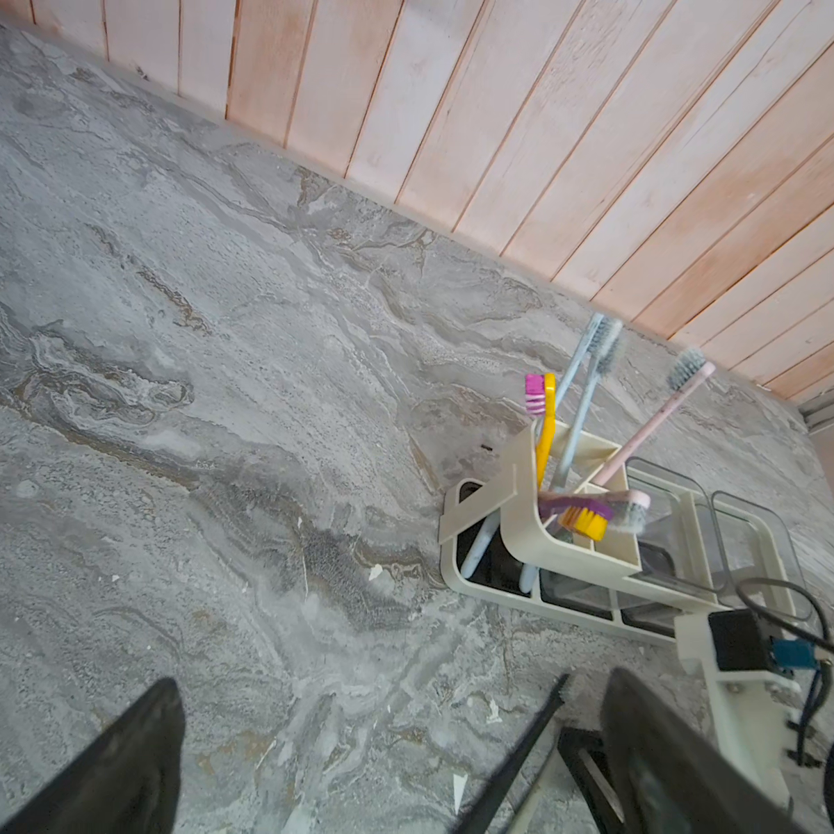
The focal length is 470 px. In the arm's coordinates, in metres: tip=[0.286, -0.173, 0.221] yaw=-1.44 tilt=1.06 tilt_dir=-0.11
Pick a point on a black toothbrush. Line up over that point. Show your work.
Black toothbrush: pixel (486, 806)
Spot straight below the gripper: (247, 714)
Offset right in the picture ≈ 0.148 m
Offset up in the picture ≈ -0.046 m
Picture right, in the arm's axes = (cos(yaw), sin(yaw)) = (cos(-1.44), sin(-1.44)) = (0.130, -0.991)
Picture up, in the arm's axes = (-sin(yaw), cos(yaw)) = (0.991, 0.130)
Move = offset right * picture right + offset up * picture up = 0.148 * (0.130, -0.991) + (-0.046) * (0.991, 0.130) = (-0.026, -0.153) m
Goal = tip + move = (0.286, -0.173) + (-0.026, -0.153) = (0.260, -0.326) m
Distance to move = sqrt((-0.026)^2 + (-0.153)^2) = 0.155 m
Lined up before moving (within 0.02 m)? 0.155 >= 0.02, so no
